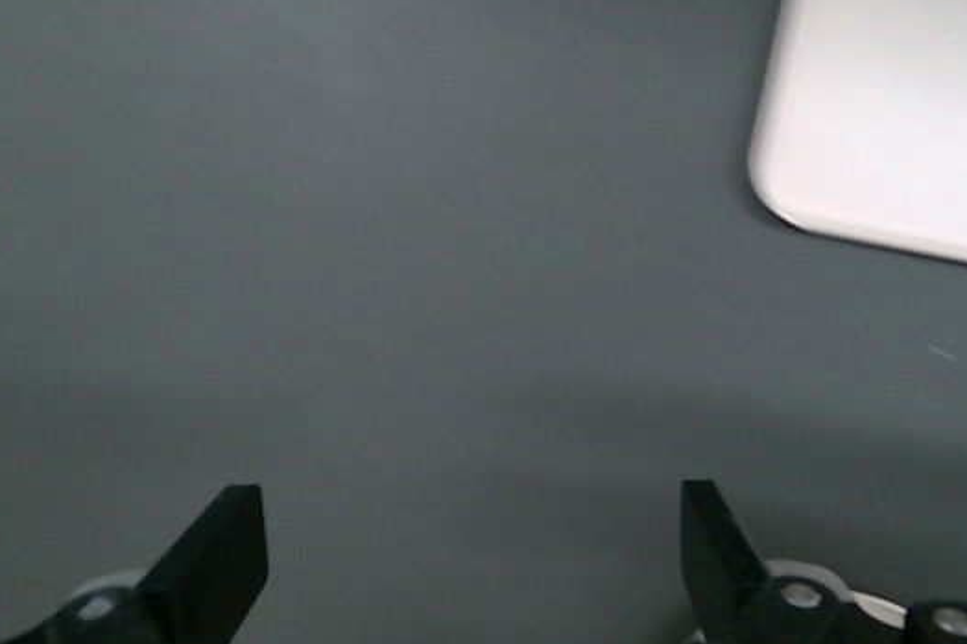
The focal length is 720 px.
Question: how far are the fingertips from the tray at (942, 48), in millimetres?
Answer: 401 mm

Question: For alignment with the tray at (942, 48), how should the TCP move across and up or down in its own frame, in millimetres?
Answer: 255 mm right, then 162 mm up

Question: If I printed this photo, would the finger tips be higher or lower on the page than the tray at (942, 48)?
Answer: lower

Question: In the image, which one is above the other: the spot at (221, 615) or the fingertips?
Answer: the fingertips

